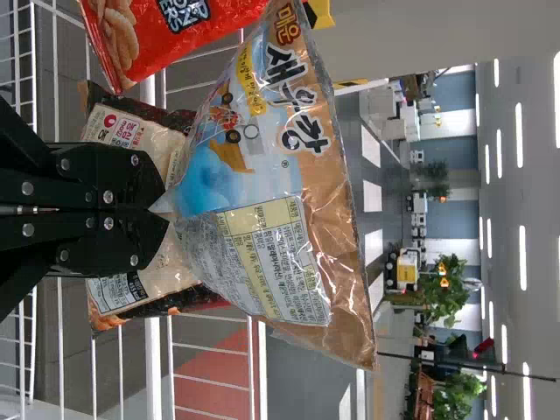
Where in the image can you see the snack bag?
(255, 167)

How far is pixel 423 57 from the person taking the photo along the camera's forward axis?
5.435 ft

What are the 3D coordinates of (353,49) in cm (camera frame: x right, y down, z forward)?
(32.9, -74.8, 161.5)

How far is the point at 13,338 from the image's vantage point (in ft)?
1.245

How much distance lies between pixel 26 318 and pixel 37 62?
11.32 inches

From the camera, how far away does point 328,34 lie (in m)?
1.483

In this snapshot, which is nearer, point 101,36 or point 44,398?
point 101,36

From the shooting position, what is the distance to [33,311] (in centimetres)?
37.0

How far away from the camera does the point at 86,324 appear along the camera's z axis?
0.427m

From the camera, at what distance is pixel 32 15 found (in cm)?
37.5

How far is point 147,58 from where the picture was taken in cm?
24.3

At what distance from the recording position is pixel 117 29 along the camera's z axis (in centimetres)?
23.3

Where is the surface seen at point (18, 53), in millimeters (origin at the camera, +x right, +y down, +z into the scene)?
(-300, -175, 387)

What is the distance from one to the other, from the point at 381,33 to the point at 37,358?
158.9 cm

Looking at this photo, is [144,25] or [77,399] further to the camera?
[77,399]

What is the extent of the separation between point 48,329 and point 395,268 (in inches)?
281.68

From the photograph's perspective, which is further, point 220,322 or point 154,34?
point 220,322

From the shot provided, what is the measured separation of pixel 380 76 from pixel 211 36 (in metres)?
1.825
